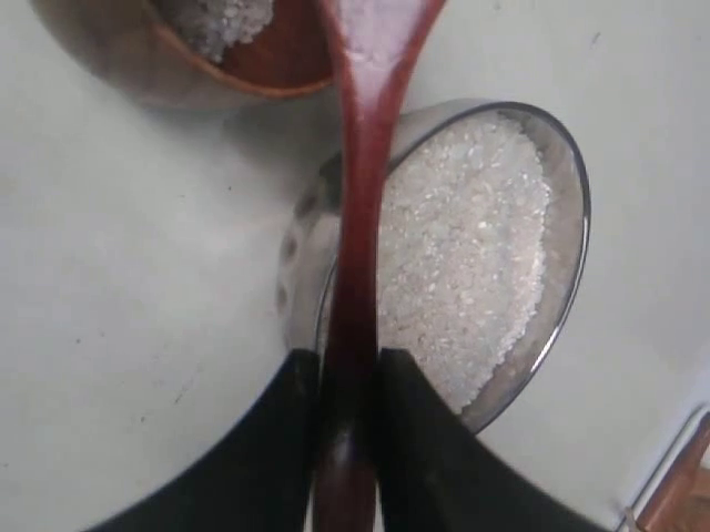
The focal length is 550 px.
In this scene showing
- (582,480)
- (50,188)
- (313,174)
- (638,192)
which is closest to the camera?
(50,188)

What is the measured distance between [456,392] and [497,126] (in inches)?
4.23

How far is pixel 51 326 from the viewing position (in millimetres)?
180

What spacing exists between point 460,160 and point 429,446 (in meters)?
0.12

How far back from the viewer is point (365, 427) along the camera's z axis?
102 mm

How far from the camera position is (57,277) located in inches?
6.94

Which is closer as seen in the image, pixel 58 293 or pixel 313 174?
pixel 58 293

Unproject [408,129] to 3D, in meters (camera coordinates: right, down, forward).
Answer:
(0.017, -0.035, 0.169)

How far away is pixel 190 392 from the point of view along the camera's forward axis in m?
0.22

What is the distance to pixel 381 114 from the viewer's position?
0.10m

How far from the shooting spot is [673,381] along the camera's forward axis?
21.41 inches

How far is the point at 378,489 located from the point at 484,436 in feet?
0.92

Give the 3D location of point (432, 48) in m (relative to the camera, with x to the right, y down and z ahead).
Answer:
(0.034, -0.084, 0.237)

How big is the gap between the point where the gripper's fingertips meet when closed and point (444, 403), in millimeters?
31

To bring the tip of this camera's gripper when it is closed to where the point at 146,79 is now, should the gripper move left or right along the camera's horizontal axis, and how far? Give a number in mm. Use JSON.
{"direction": "left", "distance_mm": 41}

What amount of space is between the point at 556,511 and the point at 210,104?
10.1cm

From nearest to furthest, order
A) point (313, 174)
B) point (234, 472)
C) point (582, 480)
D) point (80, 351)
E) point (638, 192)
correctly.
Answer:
point (234, 472) → point (80, 351) → point (313, 174) → point (638, 192) → point (582, 480)

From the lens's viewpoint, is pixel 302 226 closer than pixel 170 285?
Yes

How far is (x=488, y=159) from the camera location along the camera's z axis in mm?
193

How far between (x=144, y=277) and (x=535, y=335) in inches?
6.57

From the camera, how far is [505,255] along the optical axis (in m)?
0.22

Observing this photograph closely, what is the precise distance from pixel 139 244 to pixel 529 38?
0.21 m

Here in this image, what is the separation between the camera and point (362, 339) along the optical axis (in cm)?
10.1

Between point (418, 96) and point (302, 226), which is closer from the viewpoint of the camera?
point (302, 226)

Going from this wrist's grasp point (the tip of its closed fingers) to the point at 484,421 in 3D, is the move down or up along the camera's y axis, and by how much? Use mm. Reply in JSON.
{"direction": "down", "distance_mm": 44}

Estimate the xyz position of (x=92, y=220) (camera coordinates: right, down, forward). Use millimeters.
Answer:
(-84, -7, 177)

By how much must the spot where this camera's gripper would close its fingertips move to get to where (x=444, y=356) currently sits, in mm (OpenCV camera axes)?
(36, 12, 92)
